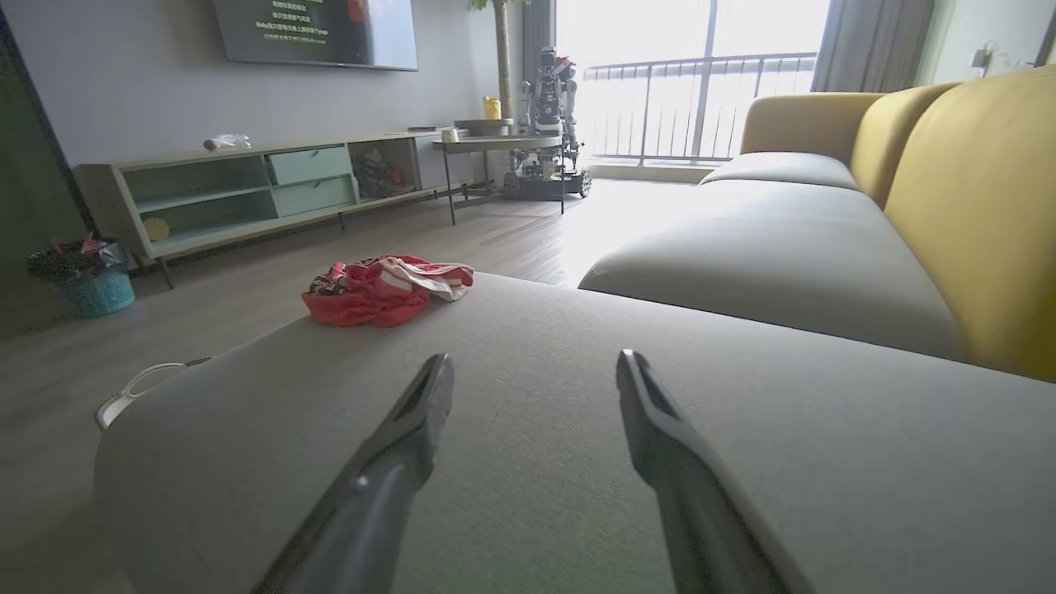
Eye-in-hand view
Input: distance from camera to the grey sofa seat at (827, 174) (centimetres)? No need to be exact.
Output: Approx. 144 centimetres.
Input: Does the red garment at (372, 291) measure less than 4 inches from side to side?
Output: Yes.
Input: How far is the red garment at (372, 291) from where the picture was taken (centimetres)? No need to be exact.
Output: Approx. 46 centimetres.
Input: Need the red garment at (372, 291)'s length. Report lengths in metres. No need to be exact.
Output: Approx. 0.19 metres.
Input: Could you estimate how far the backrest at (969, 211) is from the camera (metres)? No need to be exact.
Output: Approx. 0.62 metres.
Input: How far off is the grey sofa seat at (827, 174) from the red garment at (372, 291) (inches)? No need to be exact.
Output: Approx. 65 inches.
